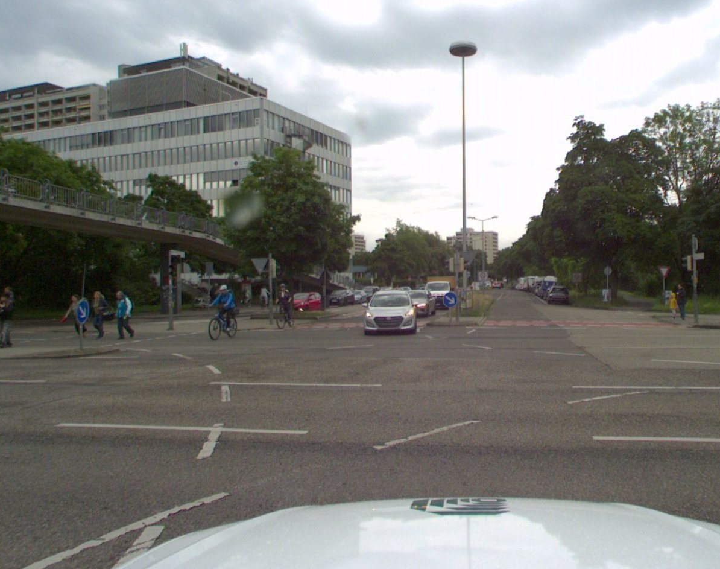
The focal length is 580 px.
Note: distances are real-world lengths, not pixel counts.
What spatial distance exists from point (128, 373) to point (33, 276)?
38.0 m

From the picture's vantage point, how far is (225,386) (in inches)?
361

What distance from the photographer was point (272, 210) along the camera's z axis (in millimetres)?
30821

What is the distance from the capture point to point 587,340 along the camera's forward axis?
15.3m

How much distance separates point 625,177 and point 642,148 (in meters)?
2.67

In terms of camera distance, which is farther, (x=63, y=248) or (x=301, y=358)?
(x=63, y=248)

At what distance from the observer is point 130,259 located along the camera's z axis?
4757cm

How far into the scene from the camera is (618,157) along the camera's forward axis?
137 feet

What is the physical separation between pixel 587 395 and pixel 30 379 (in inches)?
356

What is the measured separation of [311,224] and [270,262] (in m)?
3.87

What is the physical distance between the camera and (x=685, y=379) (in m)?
8.02

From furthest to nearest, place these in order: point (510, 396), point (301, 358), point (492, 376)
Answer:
point (301, 358) → point (492, 376) → point (510, 396)

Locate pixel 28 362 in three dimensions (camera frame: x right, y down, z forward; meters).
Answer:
(-6.91, 1.63, 13.84)

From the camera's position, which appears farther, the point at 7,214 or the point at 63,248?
the point at 63,248

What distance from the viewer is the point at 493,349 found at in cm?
1321

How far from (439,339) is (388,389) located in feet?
28.4

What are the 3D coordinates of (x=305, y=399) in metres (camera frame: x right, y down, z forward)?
(-0.64, 1.46, 7.78)

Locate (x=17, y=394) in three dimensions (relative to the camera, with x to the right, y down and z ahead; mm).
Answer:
(-4663, 1515, 9046)

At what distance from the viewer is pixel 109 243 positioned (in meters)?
42.0

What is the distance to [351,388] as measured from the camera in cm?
853

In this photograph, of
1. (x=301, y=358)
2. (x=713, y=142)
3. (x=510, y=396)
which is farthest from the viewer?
(x=713, y=142)

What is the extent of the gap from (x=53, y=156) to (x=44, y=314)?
10.5m

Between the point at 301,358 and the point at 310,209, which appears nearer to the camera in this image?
the point at 301,358
